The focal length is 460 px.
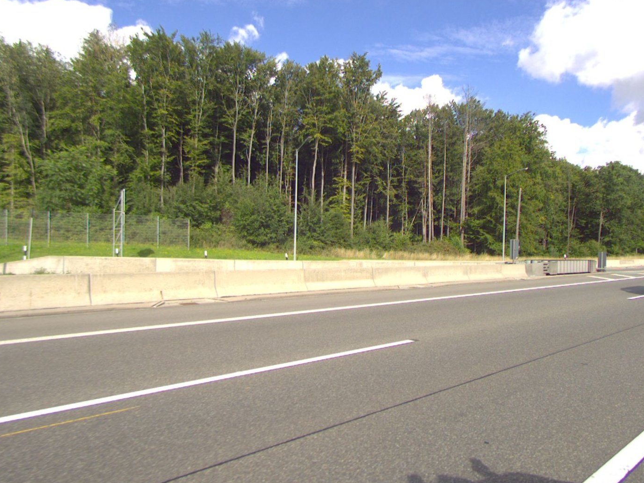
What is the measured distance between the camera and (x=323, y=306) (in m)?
11.9

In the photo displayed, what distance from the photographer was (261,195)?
47412 millimetres

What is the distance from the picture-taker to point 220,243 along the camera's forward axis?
40.7m

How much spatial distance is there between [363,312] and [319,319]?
150cm

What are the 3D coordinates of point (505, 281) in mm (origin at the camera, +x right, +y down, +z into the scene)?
(8881, 1867, 22664)

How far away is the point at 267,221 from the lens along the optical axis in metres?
44.1

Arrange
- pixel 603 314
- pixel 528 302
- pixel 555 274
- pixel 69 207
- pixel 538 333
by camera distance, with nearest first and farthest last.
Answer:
pixel 538 333
pixel 603 314
pixel 528 302
pixel 555 274
pixel 69 207

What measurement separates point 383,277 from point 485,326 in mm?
9591

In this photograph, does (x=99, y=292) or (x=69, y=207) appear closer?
(x=99, y=292)

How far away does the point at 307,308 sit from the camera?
38.7ft

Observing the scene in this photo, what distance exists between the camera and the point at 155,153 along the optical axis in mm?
63260

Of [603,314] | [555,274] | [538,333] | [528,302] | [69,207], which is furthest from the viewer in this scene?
[69,207]

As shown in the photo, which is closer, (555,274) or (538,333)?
(538,333)

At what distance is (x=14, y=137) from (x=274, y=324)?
236 feet

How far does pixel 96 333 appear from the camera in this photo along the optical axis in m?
7.84

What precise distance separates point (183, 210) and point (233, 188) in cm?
544

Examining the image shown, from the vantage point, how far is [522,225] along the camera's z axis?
248 ft

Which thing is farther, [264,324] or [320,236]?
[320,236]

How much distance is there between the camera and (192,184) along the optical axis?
47.6m

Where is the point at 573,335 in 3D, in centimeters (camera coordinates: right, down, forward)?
(445, 159, 828)

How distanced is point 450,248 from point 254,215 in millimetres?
27369

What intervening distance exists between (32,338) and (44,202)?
1567 inches

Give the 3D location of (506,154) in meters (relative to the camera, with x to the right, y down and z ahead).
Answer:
(28.64, -13.00, 73.07)
